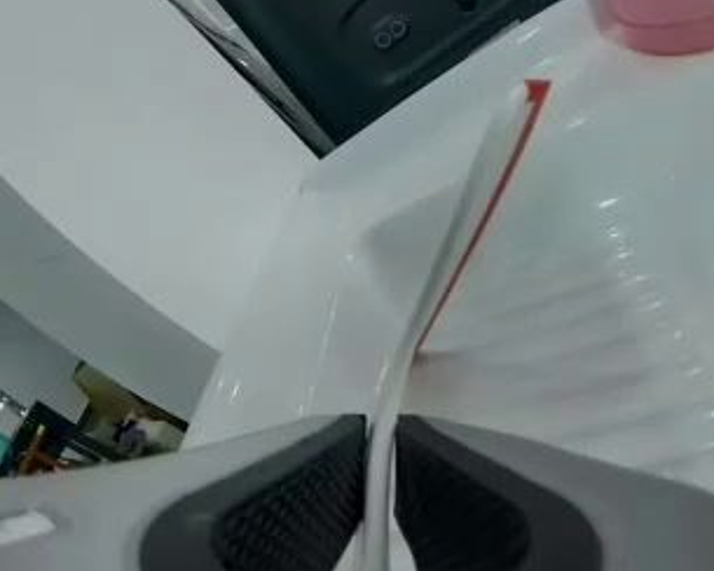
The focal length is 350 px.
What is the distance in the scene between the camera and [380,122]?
0.273m

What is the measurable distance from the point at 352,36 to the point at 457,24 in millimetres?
150

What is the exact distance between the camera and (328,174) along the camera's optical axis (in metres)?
0.297

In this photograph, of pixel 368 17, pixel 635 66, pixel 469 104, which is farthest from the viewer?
pixel 368 17

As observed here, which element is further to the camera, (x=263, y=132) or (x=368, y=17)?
(x=368, y=17)

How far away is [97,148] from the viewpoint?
177 mm

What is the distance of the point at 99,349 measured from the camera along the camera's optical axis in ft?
0.859

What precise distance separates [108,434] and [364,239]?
5.435 feet

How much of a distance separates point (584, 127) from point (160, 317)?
251 millimetres

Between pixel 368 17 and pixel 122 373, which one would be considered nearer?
pixel 122 373

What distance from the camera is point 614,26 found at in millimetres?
147

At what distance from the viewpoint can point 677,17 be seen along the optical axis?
0.100m

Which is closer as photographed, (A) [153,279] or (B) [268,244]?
(A) [153,279]

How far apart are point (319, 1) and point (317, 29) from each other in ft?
0.127

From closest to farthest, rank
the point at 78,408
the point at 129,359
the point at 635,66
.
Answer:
the point at 635,66 → the point at 129,359 → the point at 78,408

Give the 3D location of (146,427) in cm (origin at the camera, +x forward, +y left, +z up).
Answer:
(94.6, 61.4, -42.6)

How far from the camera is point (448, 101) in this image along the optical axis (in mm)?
225

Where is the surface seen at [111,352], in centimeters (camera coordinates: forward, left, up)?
(25.7, 19.7, -5.8)

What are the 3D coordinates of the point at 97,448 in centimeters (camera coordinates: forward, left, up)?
(95.3, 81.1, -53.0)

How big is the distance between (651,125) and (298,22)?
462 millimetres

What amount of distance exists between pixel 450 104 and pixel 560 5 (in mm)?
108

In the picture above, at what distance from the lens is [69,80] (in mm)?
167

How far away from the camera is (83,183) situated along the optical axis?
0.168 metres
